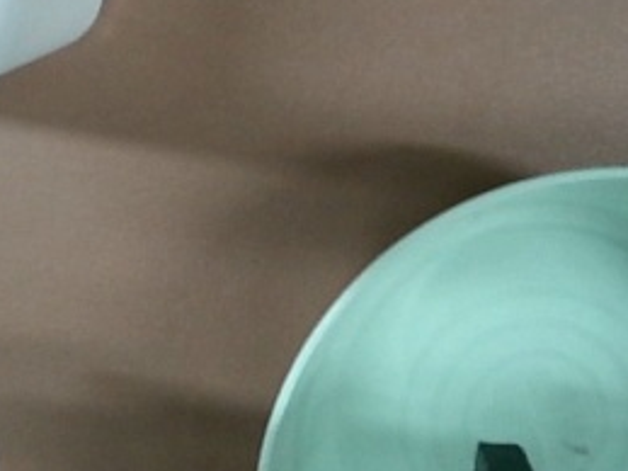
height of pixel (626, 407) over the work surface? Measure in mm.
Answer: About 0 millimetres.
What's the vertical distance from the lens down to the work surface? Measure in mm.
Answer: About 194 millimetres.
